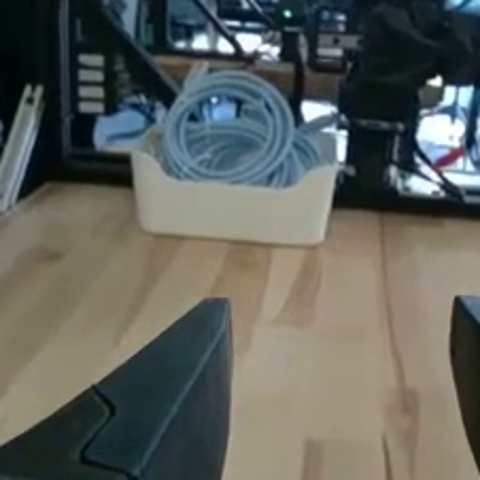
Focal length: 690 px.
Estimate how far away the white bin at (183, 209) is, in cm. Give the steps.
Physical size ≈ 18.5 cm
Edge pixels: (134, 185), (333, 190)
Apparent size = √((333 - 134)² + (190 - 185)²) = 199 px
Distance = focal length × physical size / apparent size = 690 × 18.5 / 199 = 64.1 cm
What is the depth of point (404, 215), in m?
0.76
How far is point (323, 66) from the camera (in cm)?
58.4
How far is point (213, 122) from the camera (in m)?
0.72
